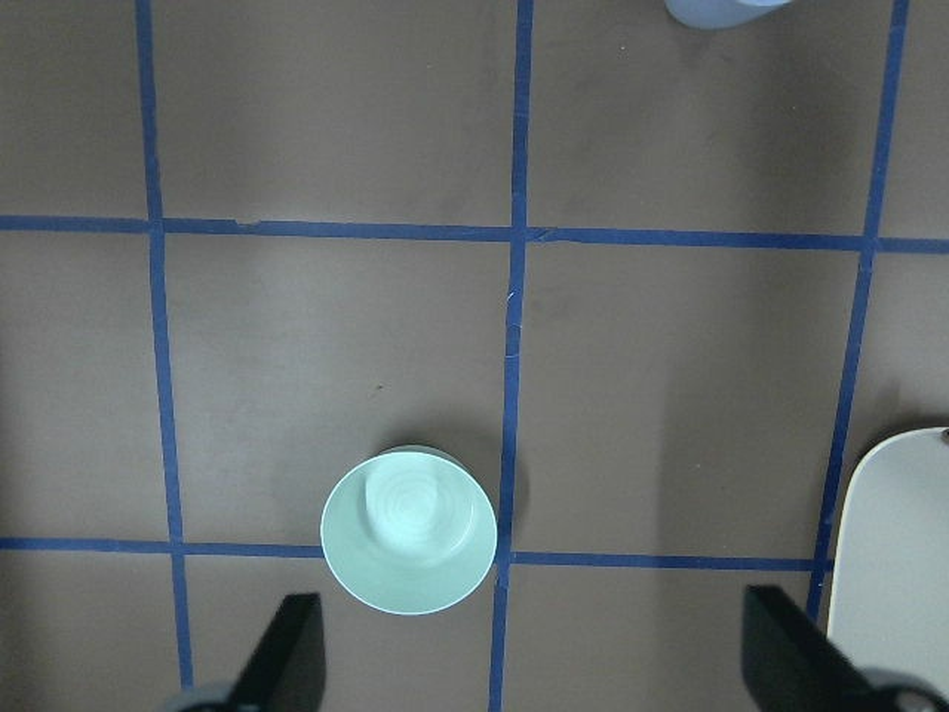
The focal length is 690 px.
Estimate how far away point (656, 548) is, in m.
0.514
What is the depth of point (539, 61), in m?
0.439
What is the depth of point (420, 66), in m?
0.441
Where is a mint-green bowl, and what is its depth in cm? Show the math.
Pixel: (407, 525)
Edges: (356, 467), (460, 598)
Span in pixels = √((460 - 356)² + (598 - 467)²) = 167 px
Real span ≈ 11.8 cm
Depth = focal length × real span / span in pixels = 690 × 11.8 / 167 = 48.8 cm
